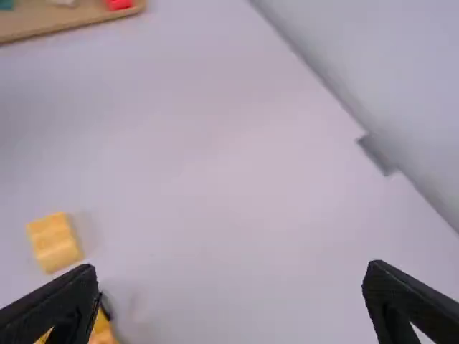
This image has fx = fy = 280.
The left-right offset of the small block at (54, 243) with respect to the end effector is 15.7 centimetres left.
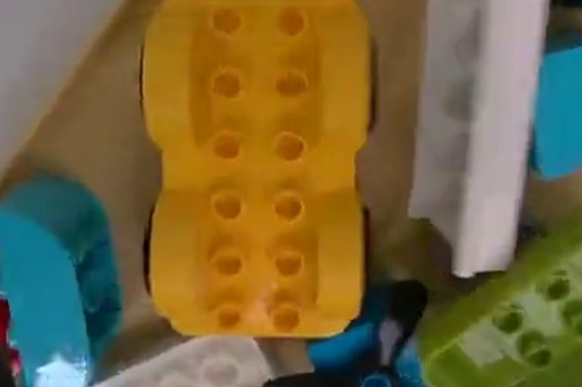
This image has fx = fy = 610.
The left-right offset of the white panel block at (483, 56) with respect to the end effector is 4.0 centimetres right.
